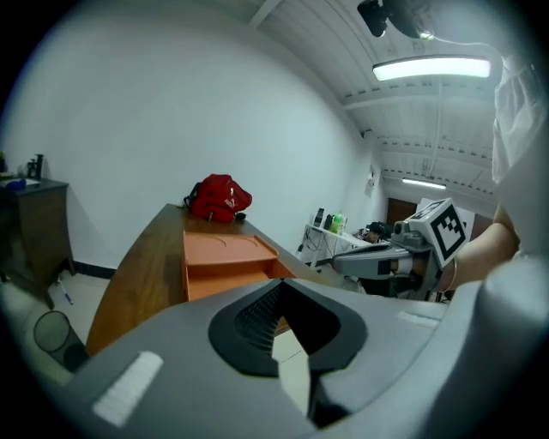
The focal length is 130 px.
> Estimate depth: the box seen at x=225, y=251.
Around 12.4in.
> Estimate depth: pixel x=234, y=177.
Around 39.4in.
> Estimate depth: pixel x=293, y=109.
Around 43.1in.
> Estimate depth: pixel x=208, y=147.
Around 32.3in.
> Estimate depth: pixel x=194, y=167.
Around 32.0in.
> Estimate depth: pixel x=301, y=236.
Around 65.6in.
